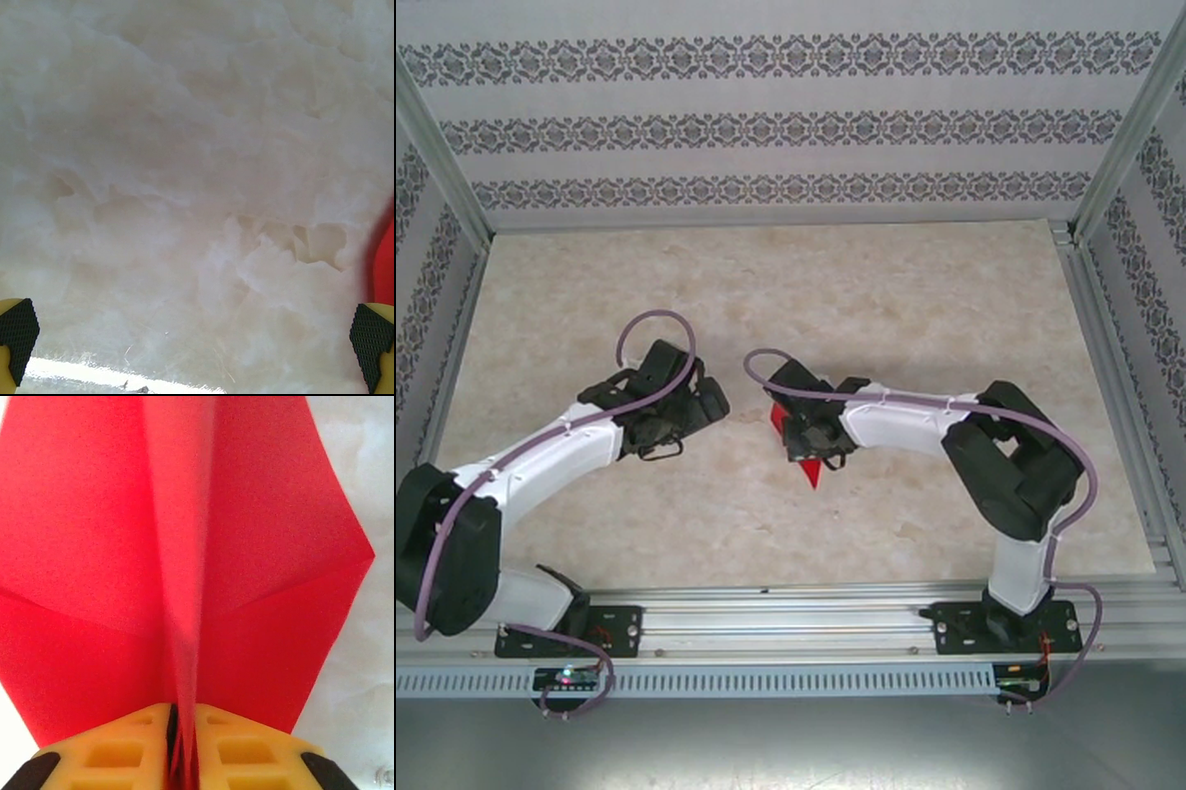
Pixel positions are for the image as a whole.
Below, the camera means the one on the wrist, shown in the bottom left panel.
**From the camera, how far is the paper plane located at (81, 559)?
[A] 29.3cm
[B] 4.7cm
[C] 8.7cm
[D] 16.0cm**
[C]

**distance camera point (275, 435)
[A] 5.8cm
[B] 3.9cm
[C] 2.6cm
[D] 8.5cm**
[D]

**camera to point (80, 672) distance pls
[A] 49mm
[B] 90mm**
[B]

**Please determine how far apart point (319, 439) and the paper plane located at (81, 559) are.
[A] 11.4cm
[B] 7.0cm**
[B]

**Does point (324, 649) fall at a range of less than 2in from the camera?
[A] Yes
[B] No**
[B]

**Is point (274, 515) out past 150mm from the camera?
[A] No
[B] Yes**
[A]

